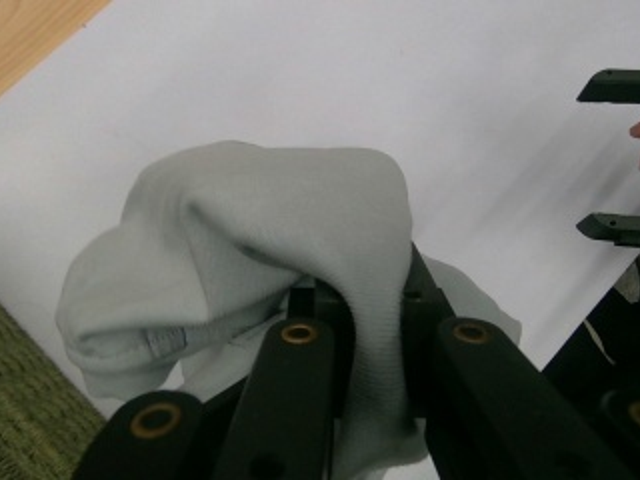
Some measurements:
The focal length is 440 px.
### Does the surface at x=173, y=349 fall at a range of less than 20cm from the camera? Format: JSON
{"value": true}

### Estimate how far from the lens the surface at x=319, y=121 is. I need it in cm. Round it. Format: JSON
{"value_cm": 38}

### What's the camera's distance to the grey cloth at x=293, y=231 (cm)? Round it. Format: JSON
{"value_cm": 9}

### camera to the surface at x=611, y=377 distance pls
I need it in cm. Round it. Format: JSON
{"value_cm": 51}

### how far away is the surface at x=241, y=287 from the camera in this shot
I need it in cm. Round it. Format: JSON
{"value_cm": 11}

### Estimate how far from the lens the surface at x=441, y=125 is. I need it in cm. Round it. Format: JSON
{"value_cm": 39}

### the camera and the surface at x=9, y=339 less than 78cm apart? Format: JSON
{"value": true}

